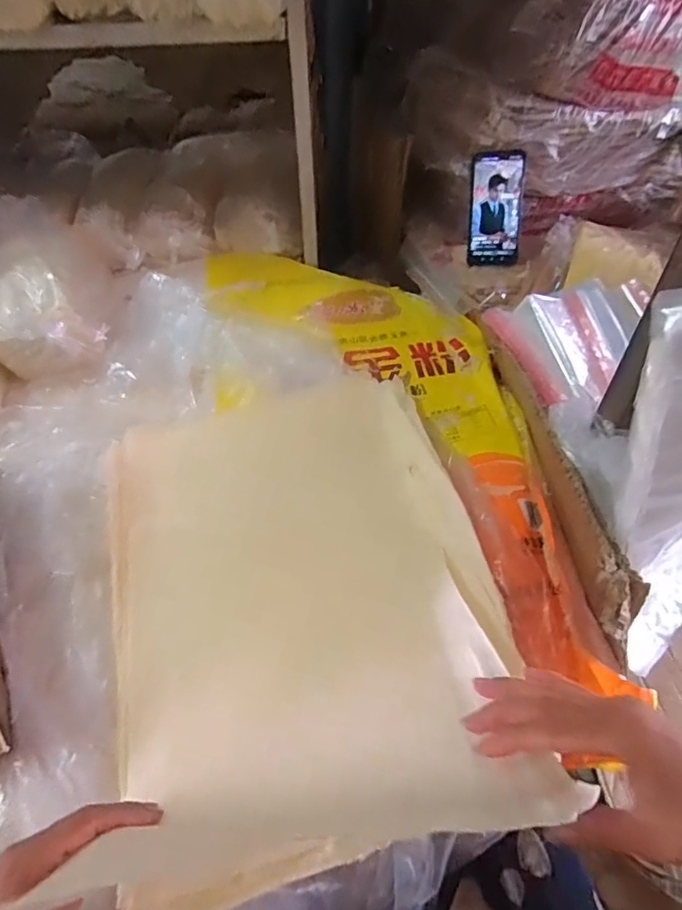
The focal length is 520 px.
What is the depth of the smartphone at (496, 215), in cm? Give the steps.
Edge pixels: (499, 150), (493, 265)
Physical size across the view ~ 17.2 cm
Size in the image = sqrt((499 - 493)**2 + (265 - 150)**2) = 115 px
Distance = focal length * physical size / size in the image = 520 * 17.2 / 115 = 77.8 cm
